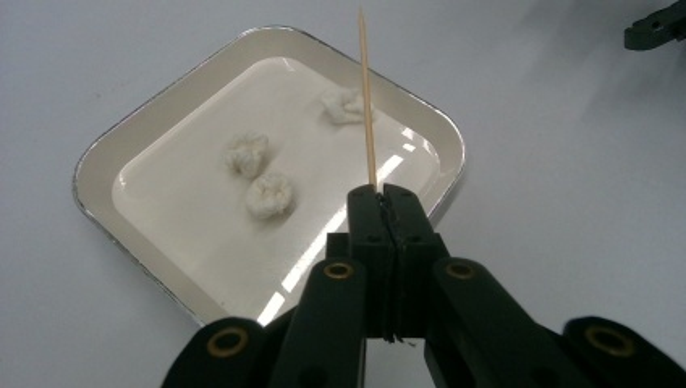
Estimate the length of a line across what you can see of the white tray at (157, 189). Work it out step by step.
Physical size ≈ 15.1 cm
Edge pixels: (147, 272), (350, 59)
Size in pixels = sqrt((350 - 147)^2 + (272 - 59)^2) = 294 px
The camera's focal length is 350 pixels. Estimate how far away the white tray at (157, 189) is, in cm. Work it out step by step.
Depth = focal length * physical size / size in pixels = 350 * 15.1 / 294 = 18.0 cm
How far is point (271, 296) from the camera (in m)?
0.157
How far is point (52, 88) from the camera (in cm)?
20.9
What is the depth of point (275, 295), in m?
0.158
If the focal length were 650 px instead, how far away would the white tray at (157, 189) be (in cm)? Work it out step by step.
Depth = focal length * physical size / size in pixels = 650 * 15.1 / 294 = 33.4 cm
